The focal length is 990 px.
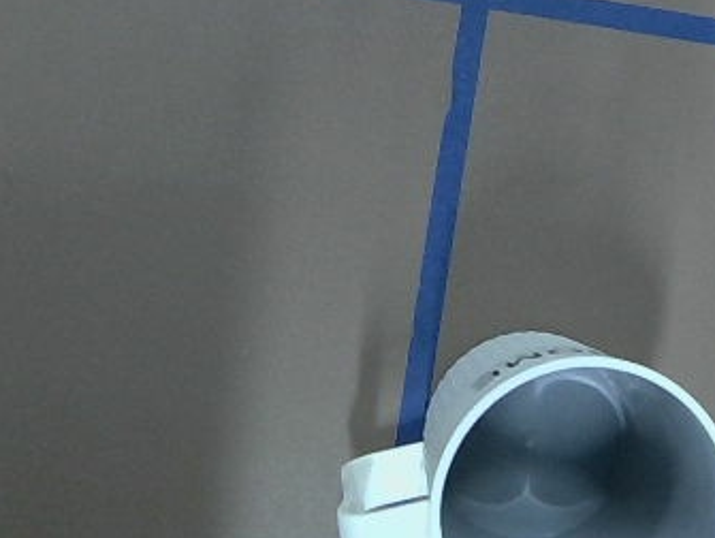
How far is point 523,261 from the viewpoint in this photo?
35.4cm

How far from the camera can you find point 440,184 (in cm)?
35.3

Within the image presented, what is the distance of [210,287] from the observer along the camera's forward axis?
14.04 inches

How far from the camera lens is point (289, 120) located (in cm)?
35.3

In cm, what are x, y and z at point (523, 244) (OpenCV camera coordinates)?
(6.0, -0.9, 35.4)

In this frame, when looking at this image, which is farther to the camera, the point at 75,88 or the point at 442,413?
the point at 75,88

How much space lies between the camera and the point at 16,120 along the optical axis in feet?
1.163

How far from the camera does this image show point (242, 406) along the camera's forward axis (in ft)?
1.177

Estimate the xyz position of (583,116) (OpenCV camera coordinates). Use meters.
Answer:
(0.082, -0.055, 0.351)

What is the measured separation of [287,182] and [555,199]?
9.7 centimetres

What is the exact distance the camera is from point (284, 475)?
360 mm

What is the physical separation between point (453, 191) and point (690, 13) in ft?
0.356

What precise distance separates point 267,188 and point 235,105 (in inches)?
1.24

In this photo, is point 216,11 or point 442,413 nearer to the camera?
point 442,413

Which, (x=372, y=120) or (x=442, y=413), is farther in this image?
(x=372, y=120)

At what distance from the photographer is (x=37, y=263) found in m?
0.357

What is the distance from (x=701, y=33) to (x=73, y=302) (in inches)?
9.64

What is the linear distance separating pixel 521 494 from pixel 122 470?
142mm

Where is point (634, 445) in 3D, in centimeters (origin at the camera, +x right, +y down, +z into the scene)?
(9.7, 6.1, 34.1)

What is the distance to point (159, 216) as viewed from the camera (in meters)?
0.355

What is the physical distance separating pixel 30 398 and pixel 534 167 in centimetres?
19.6
